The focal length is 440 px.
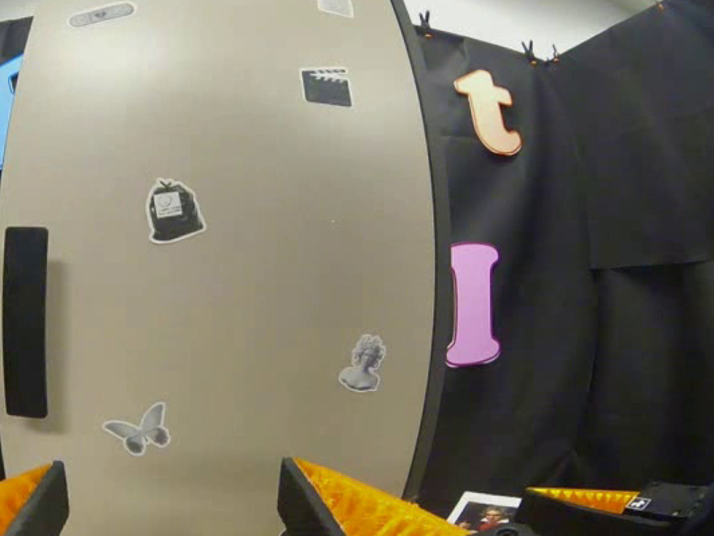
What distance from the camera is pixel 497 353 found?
3.016 feet

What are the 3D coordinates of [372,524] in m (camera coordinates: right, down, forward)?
(0.012, 0.083, 0.106)

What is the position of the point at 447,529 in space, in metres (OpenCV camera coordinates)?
(0.034, 0.080, 0.100)

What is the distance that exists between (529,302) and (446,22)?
86.3cm

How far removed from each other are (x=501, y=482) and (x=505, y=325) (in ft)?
1.426

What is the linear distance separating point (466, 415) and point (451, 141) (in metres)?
0.672

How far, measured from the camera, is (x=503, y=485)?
0.911 m

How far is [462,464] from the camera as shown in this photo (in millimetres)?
873

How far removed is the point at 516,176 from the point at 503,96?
0.824ft

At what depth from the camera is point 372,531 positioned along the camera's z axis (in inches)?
4.06

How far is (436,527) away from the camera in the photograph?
0.101 metres

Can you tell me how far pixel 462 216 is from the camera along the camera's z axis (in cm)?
93.5

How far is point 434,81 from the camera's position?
3.140 ft

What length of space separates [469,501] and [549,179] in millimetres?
846

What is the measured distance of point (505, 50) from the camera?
1067 mm

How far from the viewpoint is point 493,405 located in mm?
907

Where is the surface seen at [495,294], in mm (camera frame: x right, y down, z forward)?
(318, 63, 931)

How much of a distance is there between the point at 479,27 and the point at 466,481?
1.352 m
